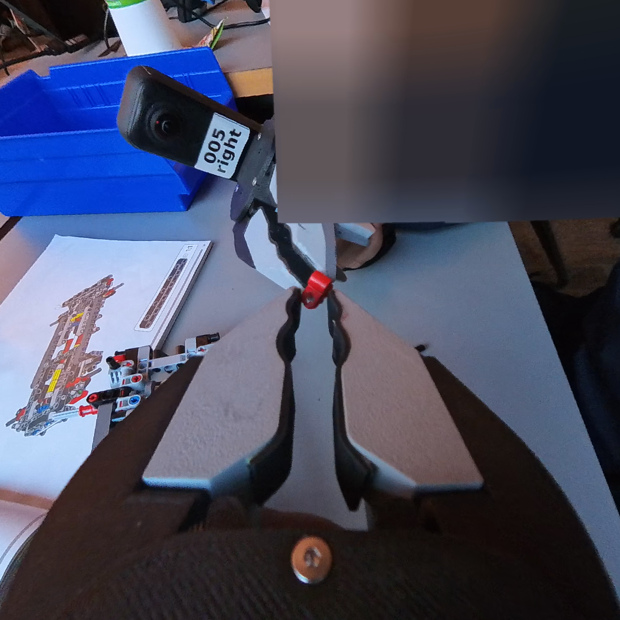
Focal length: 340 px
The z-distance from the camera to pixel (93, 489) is 2.4 in.
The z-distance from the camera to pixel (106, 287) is 13.4 in.
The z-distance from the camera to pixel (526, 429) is 8.0 in.
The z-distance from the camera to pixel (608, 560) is 6.3 in.
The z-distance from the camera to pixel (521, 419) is 8.2 in.
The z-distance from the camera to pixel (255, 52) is 20.2 in.
